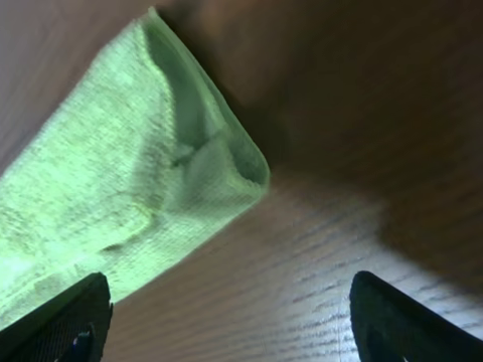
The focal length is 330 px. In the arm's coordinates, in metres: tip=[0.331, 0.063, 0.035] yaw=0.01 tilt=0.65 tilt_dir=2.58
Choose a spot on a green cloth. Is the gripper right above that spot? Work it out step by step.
Green cloth: at (140, 170)
Going straight down, the gripper lands at: (285, 256)
Gap right in the image ~ -0.064 m
Gap up in the image ~ 0.034 m
Image right, in the arm's axes = (cos(yaw), sin(yaw)) = (cos(0.01), sin(0.01)) = (1.000, 0.010)
Image up, in the arm's axes = (-sin(yaw), cos(yaw)) = (-0.010, 1.000)
Move = gap right * image right + gap up * image up = -0.064 * (1.000, 0.010) + 0.034 * (-0.010, 1.000) = (-0.064, 0.033) m
New position = tip + move = (0.331, 0.063) + (-0.064, 0.033) = (0.267, 0.096) m
Distance to move = sqrt((-0.064)**2 + 0.033**2) = 0.072 m
Lined up (within 0.02 m)? 0.072 >= 0.02, so no
